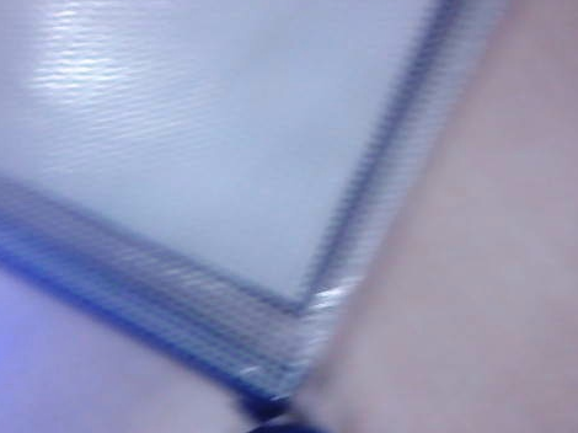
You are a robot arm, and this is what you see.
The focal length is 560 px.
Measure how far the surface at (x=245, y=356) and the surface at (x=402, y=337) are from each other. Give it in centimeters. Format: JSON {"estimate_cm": 4.6}
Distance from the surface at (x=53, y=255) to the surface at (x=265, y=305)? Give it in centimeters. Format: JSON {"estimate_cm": 6.8}
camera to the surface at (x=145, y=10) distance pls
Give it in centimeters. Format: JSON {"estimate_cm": 17.9}
